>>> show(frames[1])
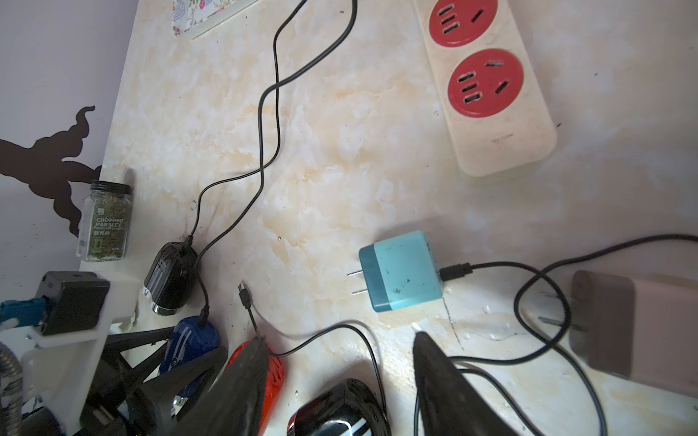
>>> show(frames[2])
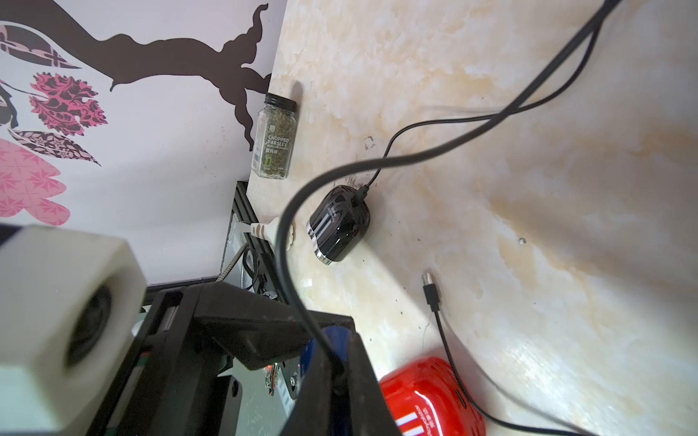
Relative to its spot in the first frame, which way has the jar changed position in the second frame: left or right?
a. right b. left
a
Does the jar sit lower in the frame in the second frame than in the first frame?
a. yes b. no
b
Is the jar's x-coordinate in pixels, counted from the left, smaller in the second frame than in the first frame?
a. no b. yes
a
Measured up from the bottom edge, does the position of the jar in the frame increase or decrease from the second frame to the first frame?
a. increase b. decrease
b
